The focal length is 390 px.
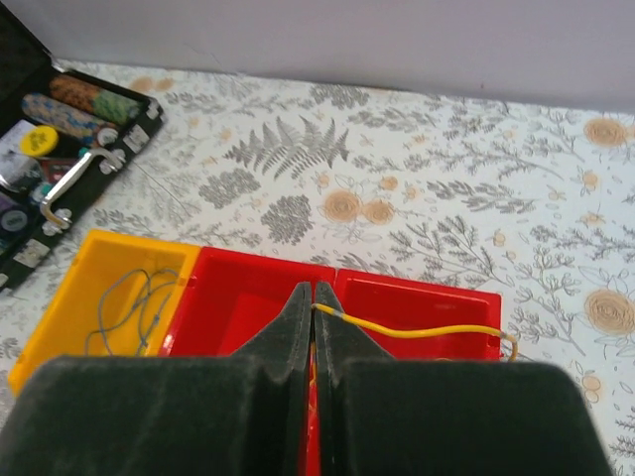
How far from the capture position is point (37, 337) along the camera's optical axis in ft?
1.051

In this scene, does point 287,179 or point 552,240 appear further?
point 287,179

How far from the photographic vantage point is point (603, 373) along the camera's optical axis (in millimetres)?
309

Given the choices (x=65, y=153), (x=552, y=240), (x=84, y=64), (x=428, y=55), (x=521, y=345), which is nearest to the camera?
(x=521, y=345)

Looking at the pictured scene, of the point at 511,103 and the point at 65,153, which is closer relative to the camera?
the point at 511,103

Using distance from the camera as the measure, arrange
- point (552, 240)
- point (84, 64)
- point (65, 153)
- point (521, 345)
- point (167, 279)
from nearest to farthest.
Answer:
point (521, 345), point (552, 240), point (167, 279), point (65, 153), point (84, 64)

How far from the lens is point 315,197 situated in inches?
17.11

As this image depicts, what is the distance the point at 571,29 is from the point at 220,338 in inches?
17.67

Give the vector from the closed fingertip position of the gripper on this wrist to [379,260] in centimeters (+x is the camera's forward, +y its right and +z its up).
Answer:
(23.8, 6.2, 0.1)

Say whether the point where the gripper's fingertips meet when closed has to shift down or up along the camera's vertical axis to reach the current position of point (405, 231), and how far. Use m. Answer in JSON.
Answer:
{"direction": "up", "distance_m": 0.030}

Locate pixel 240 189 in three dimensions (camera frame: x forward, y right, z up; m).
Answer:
(0.458, -0.091, 0.062)

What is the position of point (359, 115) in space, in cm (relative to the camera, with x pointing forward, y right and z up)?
(48.0, 5.2, 15.7)

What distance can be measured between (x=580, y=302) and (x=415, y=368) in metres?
0.377

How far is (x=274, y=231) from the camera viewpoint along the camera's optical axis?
42.3 centimetres

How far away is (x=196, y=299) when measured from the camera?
322 millimetres

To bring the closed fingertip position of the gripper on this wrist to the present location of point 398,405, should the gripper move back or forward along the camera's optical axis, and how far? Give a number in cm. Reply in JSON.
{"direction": "back", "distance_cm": 11.8}

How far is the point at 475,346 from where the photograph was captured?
0.920 ft

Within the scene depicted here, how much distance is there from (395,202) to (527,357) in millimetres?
190

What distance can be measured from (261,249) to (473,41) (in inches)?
12.43

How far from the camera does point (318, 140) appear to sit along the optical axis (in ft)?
1.551

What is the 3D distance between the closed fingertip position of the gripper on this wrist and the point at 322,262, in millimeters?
247

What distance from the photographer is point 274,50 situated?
1.637 ft

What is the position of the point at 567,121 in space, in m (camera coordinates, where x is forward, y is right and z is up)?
(0.425, 0.275, 0.133)

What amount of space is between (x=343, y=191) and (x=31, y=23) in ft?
1.909

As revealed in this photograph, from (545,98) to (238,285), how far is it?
40.2 centimetres

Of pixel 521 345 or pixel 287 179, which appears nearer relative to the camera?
pixel 521 345

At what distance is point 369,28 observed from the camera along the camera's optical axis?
1.415ft
